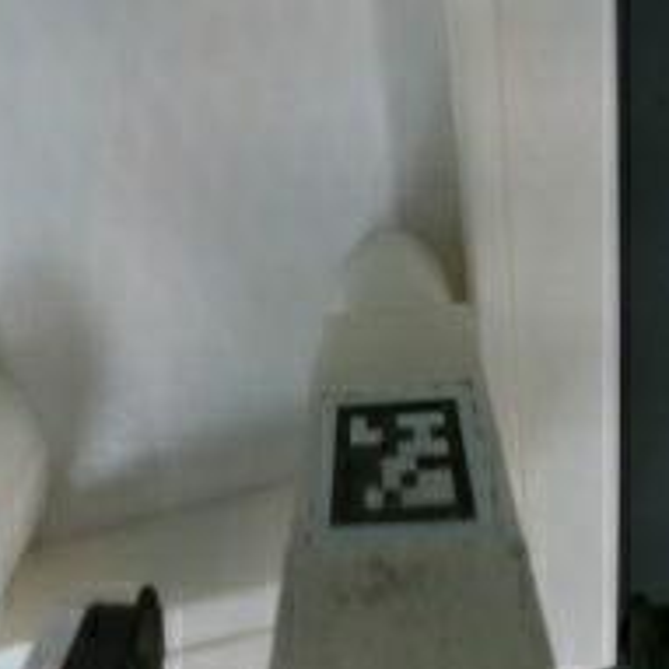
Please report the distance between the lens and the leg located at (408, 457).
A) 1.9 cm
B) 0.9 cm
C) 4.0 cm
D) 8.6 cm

D) 8.6 cm

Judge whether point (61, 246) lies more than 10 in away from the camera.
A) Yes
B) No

B) No

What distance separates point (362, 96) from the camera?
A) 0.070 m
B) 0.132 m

B) 0.132 m

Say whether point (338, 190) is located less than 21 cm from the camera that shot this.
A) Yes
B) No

A) Yes

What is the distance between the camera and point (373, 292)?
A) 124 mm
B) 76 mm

A) 124 mm

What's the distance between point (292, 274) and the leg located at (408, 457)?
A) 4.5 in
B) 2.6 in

B) 2.6 in

